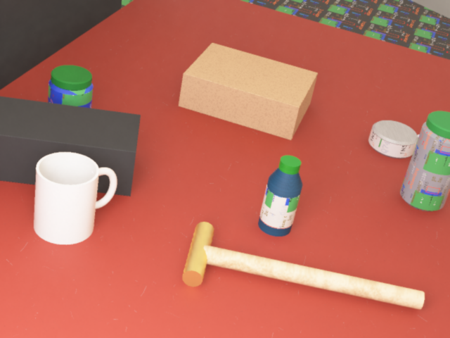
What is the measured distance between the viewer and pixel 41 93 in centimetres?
138.8

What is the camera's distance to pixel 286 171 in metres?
1.099

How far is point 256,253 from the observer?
1106mm

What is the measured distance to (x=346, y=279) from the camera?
3.442 feet

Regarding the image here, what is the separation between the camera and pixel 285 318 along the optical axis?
39.42 inches

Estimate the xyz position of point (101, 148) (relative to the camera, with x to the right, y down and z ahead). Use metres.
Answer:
(-0.177, -0.029, 1.123)

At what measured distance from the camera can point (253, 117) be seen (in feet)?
4.584

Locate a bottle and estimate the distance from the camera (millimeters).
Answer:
[281,198], 1110 millimeters

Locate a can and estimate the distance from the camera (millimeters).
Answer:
[393, 139], 1391 millimeters

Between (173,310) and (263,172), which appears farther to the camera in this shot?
(263,172)

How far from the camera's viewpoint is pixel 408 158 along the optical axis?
4.642 ft

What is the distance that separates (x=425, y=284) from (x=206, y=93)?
1.721 feet

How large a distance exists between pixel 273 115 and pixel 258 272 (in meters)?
0.408

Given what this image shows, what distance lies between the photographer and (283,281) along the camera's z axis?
1.063 metres

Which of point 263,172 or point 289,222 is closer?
point 289,222

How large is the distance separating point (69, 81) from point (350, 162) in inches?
19.61

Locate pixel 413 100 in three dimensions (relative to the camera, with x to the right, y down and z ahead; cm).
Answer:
(39.3, -14.3, 162.8)

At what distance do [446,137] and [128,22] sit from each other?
80.5 centimetres

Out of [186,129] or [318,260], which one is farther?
[186,129]
